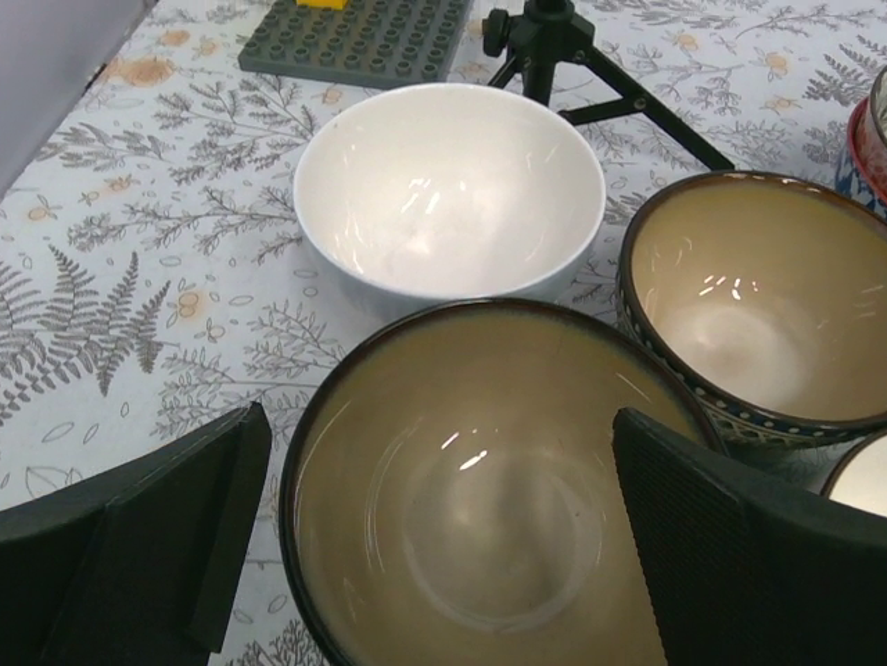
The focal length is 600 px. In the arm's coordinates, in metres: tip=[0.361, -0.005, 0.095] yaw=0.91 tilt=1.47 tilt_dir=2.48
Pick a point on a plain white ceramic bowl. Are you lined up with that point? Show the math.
Plain white ceramic bowl: pixel (449, 189)
Spot straight below the gripper: (436, 508)
Error right in the picture ~ 0.005 m
Error up in the picture ~ 0.137 m
Picture right, in the arm's axes = (cos(yaw), sin(yaw)) = (cos(0.91), sin(0.91)) = (0.614, 0.790)
Picture up, in the arm's axes = (-sin(yaw), cos(yaw)) = (-0.790, 0.614)
Move = error right * picture right + error up * picture up = 0.005 * (0.614, 0.790) + 0.137 * (-0.790, 0.614) = (-0.105, 0.088) m
New position = tip + move = (0.361, -0.005) + (-0.105, 0.088) = (0.256, 0.083) m
Length of the move = sqrt((-0.105)**2 + 0.088**2) = 0.137 m
Lined up (within 0.02 m)? 0.137 >= 0.02, so no
